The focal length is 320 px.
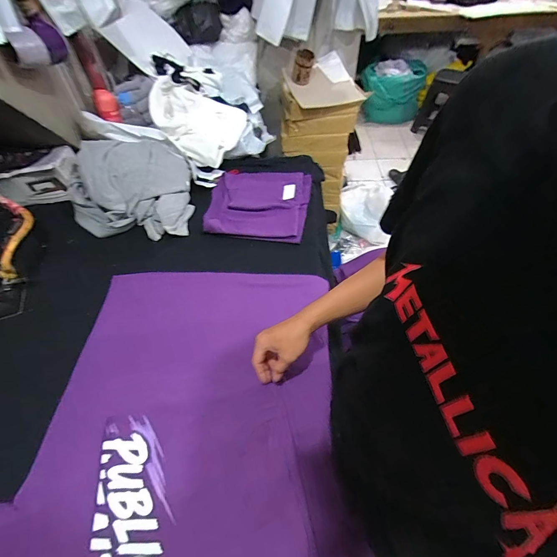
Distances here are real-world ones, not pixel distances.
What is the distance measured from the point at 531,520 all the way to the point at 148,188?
0.926m

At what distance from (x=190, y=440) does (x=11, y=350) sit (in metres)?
0.498

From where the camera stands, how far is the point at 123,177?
0.835 meters

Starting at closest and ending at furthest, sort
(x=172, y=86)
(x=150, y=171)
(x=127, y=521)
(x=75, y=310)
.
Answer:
(x=127, y=521) < (x=75, y=310) < (x=150, y=171) < (x=172, y=86)

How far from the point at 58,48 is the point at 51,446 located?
0.856 metres

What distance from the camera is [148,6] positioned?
108.2 cm

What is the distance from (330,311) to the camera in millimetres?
529

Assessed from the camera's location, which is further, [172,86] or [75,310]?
[172,86]

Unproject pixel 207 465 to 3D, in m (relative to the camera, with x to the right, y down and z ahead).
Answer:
(-0.115, 0.304, 0.517)

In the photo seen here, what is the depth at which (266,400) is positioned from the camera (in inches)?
23.13

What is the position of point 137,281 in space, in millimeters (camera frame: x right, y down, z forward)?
(-330, 6, 746)

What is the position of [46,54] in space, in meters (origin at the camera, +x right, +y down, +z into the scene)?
(-0.522, -0.504, 0.714)

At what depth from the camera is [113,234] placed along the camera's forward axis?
0.861 meters

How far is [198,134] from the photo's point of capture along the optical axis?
0.966 meters

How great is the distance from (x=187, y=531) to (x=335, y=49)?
180.0 centimetres

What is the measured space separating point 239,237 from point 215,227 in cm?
7.3

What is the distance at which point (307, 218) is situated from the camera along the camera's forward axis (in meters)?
0.879

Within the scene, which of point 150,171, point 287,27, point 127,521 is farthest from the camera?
point 287,27

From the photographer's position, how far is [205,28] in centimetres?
122.6

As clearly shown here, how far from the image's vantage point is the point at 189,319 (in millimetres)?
687

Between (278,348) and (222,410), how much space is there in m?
0.159

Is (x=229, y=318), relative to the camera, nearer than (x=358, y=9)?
Yes

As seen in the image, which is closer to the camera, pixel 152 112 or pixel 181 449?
pixel 181 449
